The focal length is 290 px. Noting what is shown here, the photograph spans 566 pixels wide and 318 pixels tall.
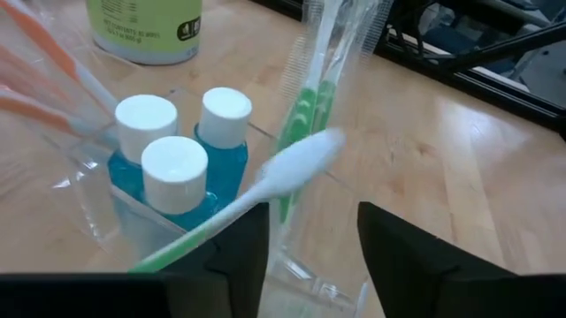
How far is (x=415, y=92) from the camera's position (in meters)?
0.417

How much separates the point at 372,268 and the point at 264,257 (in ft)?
0.114

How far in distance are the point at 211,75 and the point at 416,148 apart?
239mm

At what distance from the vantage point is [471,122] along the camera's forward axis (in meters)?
0.401

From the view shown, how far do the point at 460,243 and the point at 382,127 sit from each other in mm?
144

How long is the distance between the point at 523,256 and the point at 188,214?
0.960 feet

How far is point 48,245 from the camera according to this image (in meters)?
0.157

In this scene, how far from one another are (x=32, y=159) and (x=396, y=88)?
40.6 centimetres

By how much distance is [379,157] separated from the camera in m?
0.290

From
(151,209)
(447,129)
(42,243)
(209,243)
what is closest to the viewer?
(209,243)

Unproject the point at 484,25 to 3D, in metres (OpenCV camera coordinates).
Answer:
(0.603, -0.415, 0.859)

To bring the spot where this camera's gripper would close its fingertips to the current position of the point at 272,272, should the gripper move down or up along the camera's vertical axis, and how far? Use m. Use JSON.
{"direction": "down", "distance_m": 0.051}

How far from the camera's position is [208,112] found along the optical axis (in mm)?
124

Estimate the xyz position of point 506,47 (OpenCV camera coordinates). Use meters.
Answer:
(0.329, -0.171, 0.422)

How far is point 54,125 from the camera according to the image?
0.407ft

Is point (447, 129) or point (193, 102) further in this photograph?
point (447, 129)

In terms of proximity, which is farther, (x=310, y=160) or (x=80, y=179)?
(x=80, y=179)

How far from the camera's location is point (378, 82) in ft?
1.325

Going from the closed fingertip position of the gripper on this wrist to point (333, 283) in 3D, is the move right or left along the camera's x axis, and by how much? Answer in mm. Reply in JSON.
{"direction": "right", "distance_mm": 22}

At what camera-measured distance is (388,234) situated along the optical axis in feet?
0.261

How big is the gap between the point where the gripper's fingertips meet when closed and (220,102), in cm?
6.3

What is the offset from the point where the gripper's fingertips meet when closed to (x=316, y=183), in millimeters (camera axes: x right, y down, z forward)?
(16, -1, 133)

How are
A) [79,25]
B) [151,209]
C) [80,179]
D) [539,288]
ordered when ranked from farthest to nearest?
[79,25] > [80,179] > [151,209] > [539,288]

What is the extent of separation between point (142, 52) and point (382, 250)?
28.3cm

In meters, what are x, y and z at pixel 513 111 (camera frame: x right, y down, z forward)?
(0.372, -0.082, 0.462)

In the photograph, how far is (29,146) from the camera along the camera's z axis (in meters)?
0.193

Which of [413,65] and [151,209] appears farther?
[413,65]
